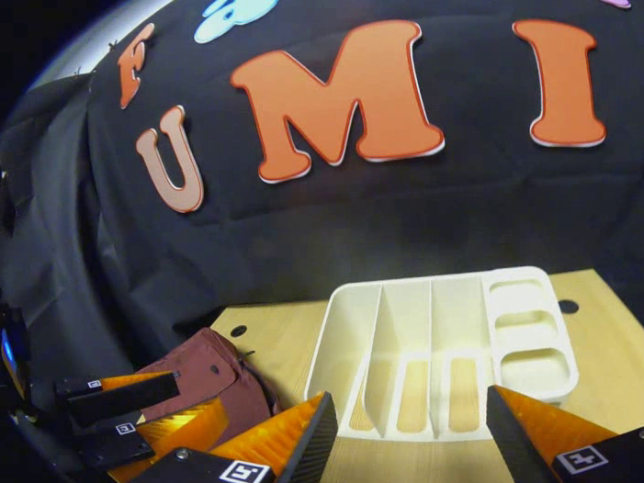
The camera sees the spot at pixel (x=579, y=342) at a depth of 14 in.
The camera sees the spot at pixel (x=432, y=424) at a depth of 13 in.
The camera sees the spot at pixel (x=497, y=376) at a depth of 9 in.
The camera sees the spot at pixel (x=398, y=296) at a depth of 18 in.
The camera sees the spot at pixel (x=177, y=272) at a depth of 36 in.
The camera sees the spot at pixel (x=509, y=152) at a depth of 16 in.
